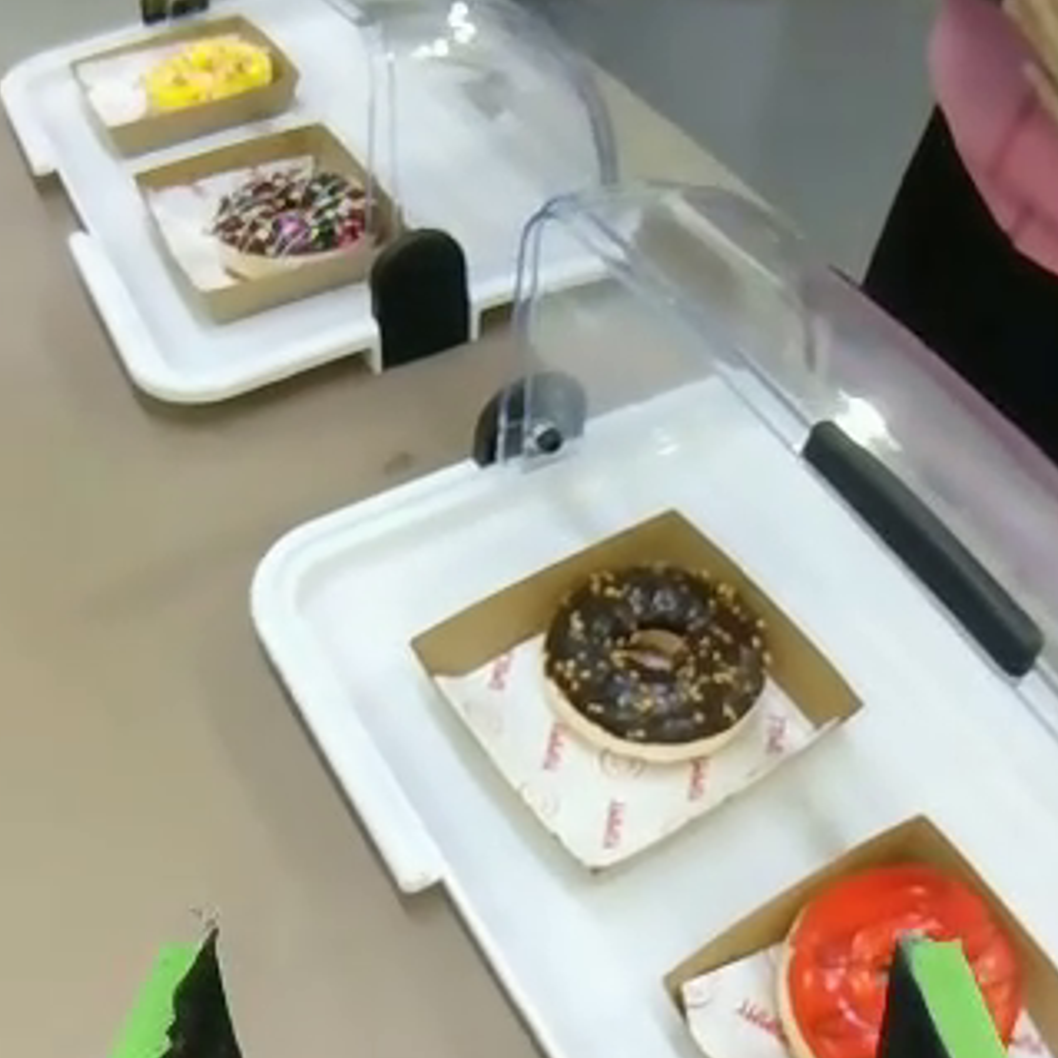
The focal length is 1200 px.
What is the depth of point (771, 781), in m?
0.490
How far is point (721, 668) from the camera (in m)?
0.491
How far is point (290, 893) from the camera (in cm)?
45.8
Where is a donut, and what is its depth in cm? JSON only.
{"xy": [651, 645], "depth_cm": 50.2}
